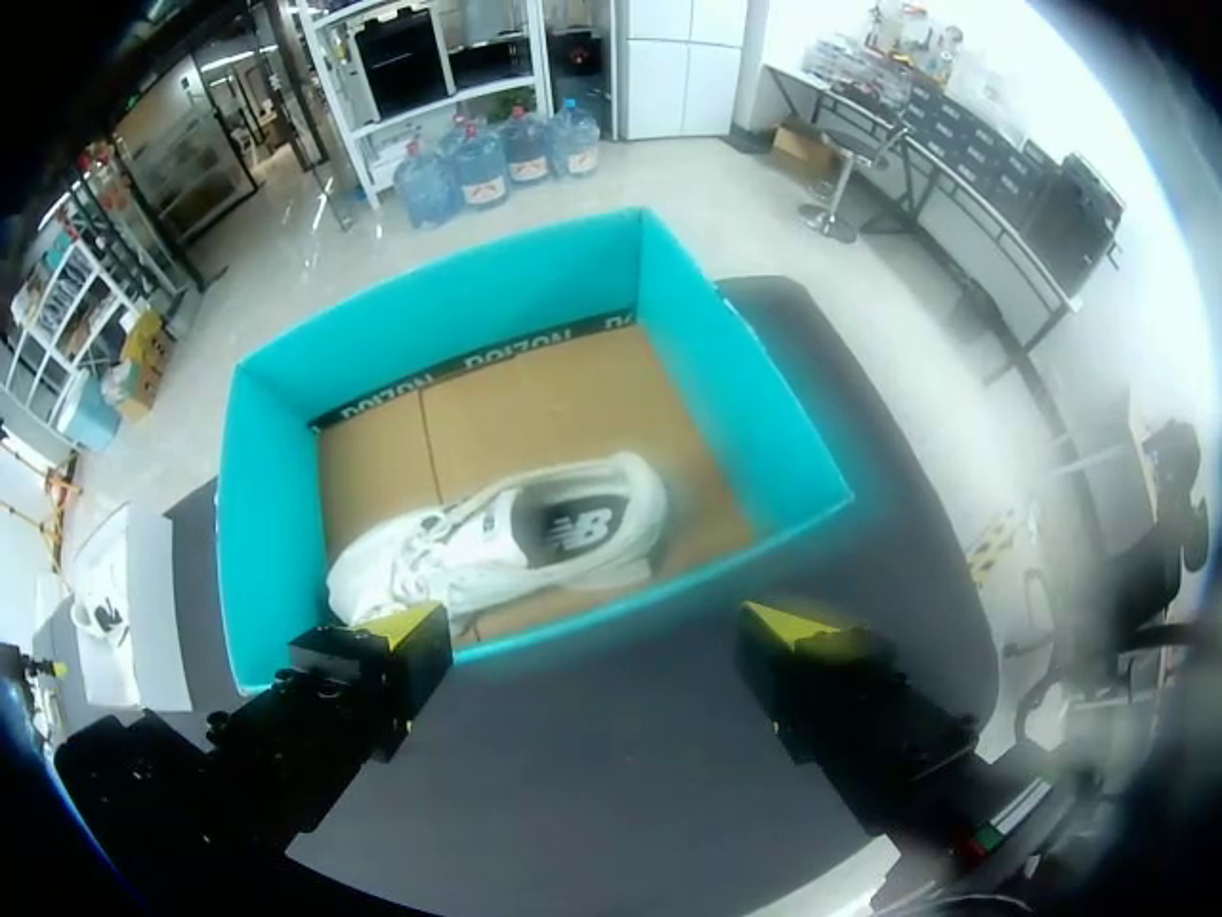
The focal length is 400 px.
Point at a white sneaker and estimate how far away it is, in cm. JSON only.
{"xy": [579, 526], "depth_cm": 29.5}
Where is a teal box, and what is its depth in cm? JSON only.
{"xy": [545, 277], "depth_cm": 33.4}
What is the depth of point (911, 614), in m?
0.303
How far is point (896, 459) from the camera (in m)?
0.369
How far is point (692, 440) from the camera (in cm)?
37.5
